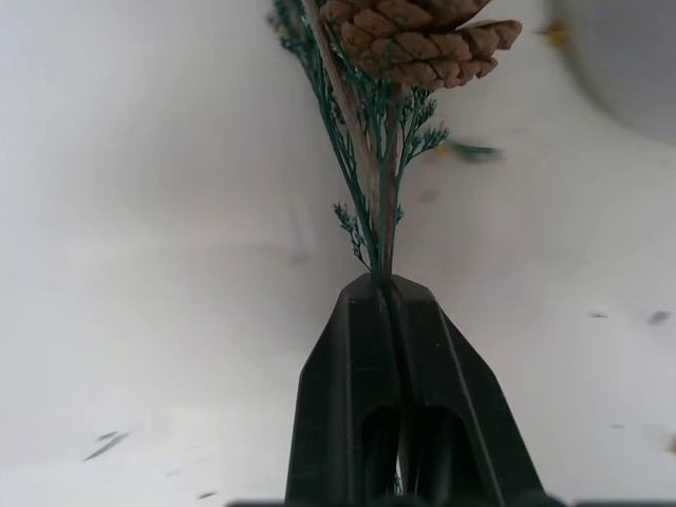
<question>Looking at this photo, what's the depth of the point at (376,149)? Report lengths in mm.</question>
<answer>94 millimeters</answer>
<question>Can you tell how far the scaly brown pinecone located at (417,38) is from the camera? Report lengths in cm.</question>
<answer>8.1 centimeters</answer>
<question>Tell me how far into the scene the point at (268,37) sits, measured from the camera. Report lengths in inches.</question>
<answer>4.1 inches</answer>
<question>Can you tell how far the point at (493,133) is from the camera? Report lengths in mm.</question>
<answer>110 millimeters</answer>
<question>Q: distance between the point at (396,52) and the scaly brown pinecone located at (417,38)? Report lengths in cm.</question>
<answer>0.5 centimeters</answer>
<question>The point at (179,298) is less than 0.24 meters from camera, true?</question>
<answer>yes</answer>
